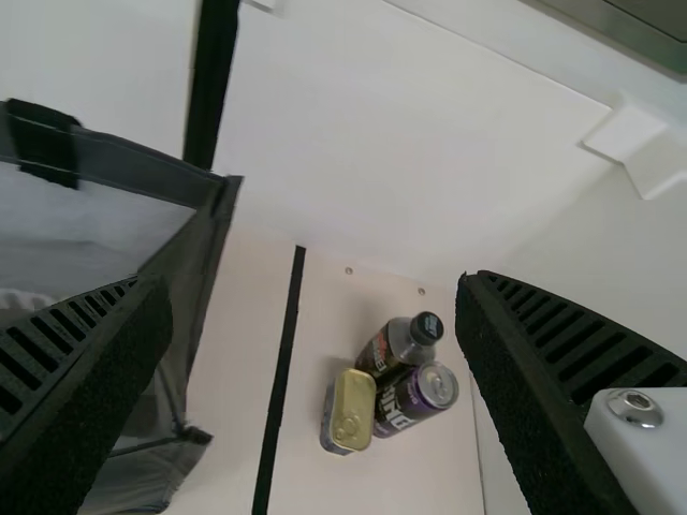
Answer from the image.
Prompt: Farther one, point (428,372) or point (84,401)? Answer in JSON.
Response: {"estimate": "point (428,372)"}

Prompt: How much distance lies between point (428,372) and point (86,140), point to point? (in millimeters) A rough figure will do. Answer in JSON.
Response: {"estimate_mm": 412}

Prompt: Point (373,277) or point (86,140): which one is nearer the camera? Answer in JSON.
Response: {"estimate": "point (86,140)"}

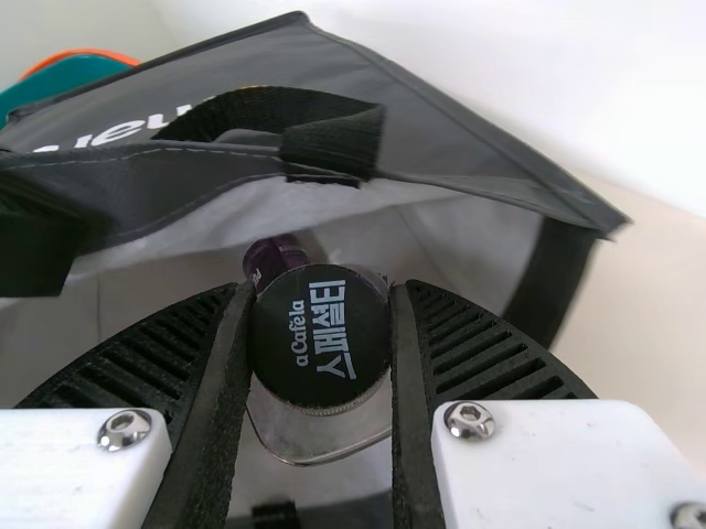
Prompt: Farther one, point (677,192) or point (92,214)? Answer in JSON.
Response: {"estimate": "point (677,192)"}

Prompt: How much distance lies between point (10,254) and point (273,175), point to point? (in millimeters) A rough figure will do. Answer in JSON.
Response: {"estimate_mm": 73}

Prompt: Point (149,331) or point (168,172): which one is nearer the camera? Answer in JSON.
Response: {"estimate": "point (149,331)"}

